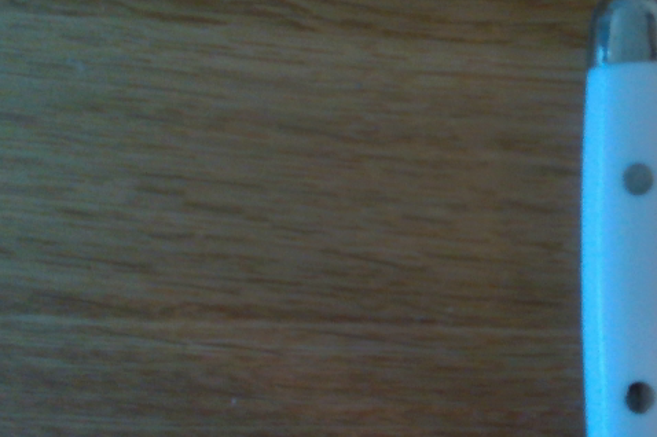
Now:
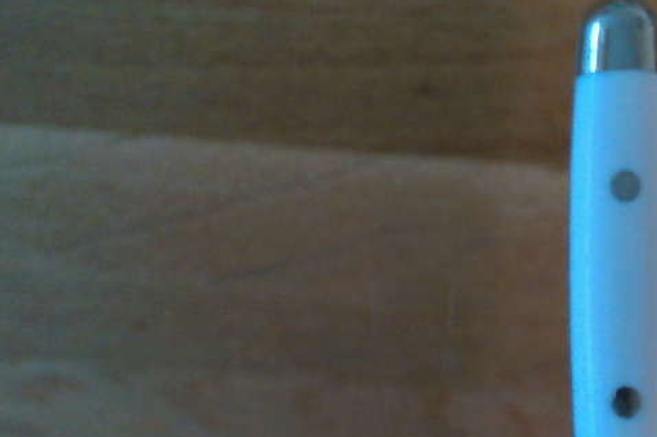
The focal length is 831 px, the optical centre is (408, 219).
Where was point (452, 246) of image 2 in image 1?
out of view
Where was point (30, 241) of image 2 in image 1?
out of view
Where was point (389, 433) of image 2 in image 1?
out of view
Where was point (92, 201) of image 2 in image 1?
out of view
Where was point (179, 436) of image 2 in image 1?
out of view
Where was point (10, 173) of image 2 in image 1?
out of view
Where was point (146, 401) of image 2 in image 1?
out of view
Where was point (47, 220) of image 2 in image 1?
out of view
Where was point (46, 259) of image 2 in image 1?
out of view
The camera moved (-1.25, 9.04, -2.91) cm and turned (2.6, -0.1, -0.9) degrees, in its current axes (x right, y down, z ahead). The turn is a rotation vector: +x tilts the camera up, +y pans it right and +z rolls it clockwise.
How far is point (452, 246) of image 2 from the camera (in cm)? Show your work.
Same point in image 1: out of view, so can't triangulate
Estimated depth ≈ 17.4 cm
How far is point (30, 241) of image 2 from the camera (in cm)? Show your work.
Same point in image 1: out of view, so can't triangulate
Estimated depth ≈ 17.6 cm
